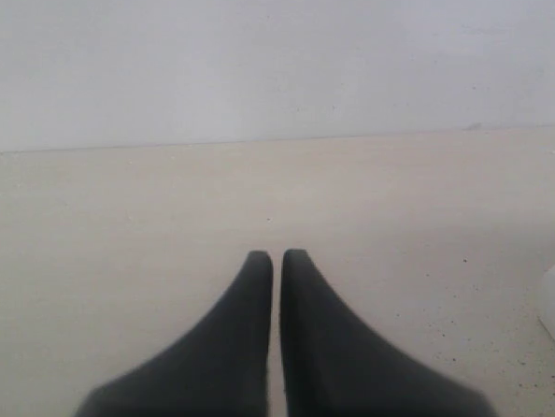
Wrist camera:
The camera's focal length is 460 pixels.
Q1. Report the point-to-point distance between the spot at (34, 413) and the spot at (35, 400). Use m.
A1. 0.011

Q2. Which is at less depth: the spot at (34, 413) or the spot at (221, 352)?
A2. spot at (221, 352)

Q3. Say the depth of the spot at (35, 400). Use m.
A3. 0.326

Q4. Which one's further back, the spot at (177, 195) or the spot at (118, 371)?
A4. spot at (177, 195)

